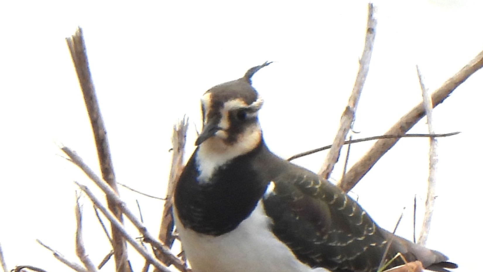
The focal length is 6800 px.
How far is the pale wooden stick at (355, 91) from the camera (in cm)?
569.5
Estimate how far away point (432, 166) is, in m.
5.68
